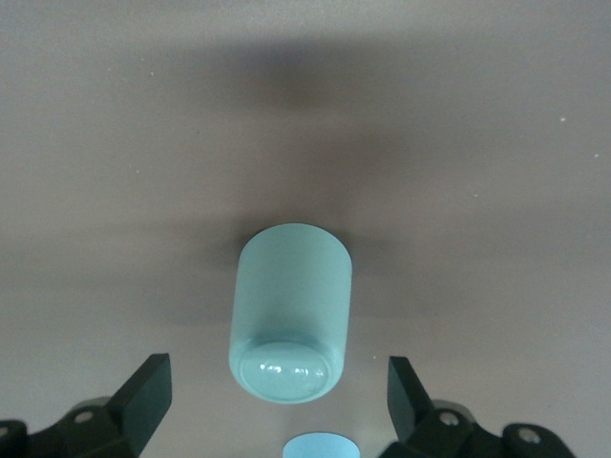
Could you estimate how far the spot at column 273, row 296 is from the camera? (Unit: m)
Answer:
Somewhere near 0.184 m.
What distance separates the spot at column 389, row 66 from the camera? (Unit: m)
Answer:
Approximately 0.183 m.
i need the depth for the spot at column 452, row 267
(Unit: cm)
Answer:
It's roughly 24.3 cm from the lens.
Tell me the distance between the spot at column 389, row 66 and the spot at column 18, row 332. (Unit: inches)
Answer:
That's roughly 12.8 in.
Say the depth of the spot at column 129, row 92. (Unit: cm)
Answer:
Maybe 19.1 cm.
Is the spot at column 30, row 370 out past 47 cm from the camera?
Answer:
No
